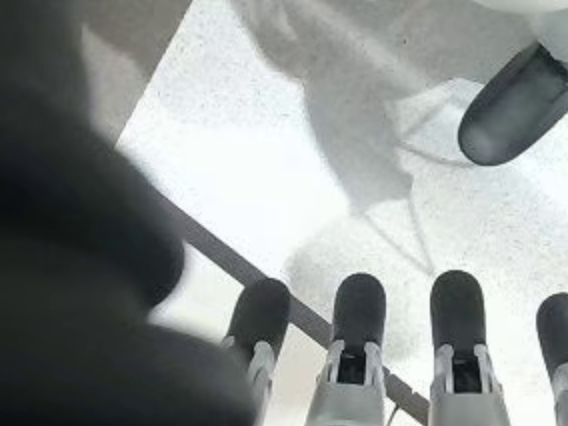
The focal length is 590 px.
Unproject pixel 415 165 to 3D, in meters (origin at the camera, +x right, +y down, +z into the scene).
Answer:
(0.127, -0.047, 0.576)

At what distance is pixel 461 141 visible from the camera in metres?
0.540

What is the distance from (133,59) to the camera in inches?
26.18

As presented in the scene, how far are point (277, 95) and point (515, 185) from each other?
0.814 ft

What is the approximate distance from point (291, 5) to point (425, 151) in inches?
7.41

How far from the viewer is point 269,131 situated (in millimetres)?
621

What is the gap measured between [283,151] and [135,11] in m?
0.207

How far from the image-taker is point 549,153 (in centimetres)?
53.7

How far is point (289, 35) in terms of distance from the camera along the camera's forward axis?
0.609m

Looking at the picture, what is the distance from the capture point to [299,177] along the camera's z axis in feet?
2.011

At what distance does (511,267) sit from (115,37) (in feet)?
1.523

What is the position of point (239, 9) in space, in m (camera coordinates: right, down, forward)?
(-0.040, -0.195, 0.626)

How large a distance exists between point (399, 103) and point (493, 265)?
0.179 m

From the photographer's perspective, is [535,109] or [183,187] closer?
[535,109]

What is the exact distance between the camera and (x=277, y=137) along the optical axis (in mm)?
619

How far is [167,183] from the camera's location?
0.659 metres

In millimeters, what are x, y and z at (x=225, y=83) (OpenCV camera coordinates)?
(-56, -128, 635)

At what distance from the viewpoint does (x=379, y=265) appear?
23.15 inches

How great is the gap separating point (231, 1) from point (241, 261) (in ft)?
0.828
